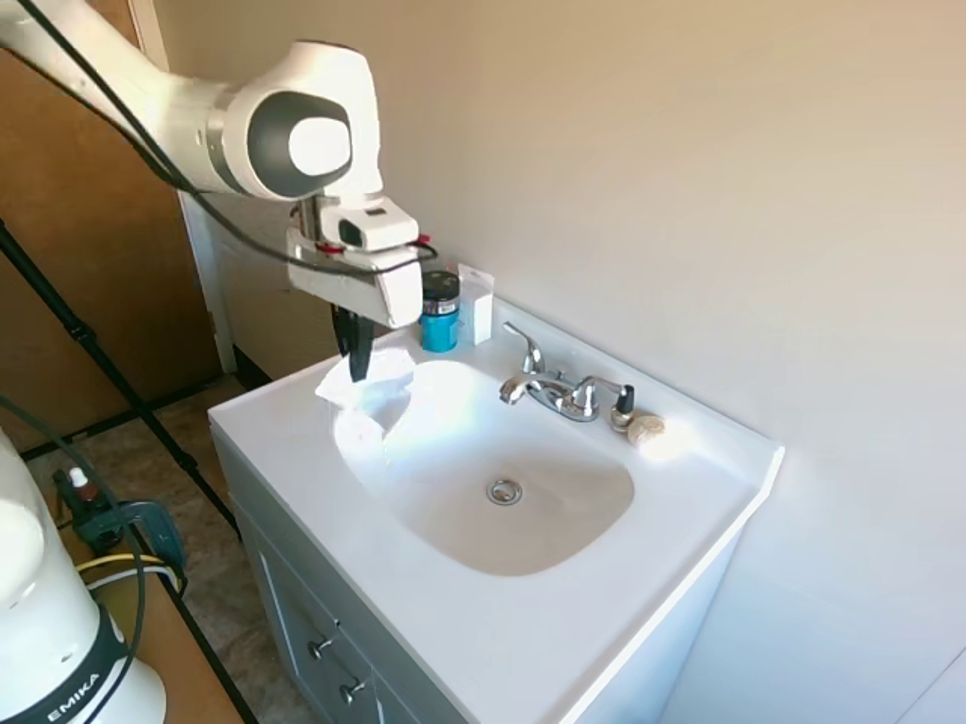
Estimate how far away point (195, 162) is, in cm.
49.2
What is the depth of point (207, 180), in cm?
50.2
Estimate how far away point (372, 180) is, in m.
0.574
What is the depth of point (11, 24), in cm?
33.6
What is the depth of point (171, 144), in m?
0.496
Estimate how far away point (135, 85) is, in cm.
46.8
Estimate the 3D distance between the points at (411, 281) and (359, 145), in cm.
13.4
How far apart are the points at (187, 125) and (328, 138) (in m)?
0.114
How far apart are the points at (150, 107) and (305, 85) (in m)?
0.129
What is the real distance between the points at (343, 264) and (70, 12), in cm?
28.7
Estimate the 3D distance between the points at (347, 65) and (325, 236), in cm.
15.4
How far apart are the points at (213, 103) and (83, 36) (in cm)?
9.1
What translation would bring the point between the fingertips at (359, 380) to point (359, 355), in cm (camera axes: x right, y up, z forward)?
0.6, 3.0, -3.1
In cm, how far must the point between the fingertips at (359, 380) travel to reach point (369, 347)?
4.9
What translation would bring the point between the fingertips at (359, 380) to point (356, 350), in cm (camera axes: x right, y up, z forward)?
0.4, 3.5, -3.7
